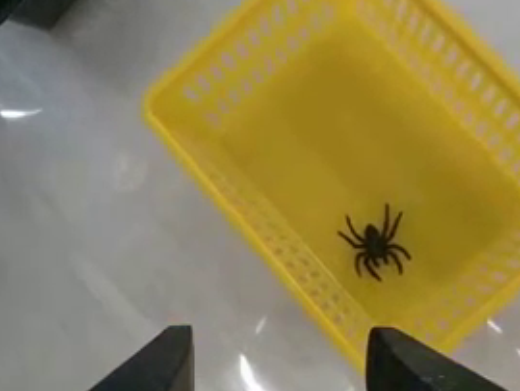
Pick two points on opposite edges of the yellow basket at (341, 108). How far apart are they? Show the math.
True span ≈ 15.1 cm
Opposite edges: (243, 6), (509, 297)
Apparent span = √((509 − 243)² + (297 − 6)²) = 394 px
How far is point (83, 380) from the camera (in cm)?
31.6
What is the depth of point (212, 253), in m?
0.306
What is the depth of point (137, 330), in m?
0.311
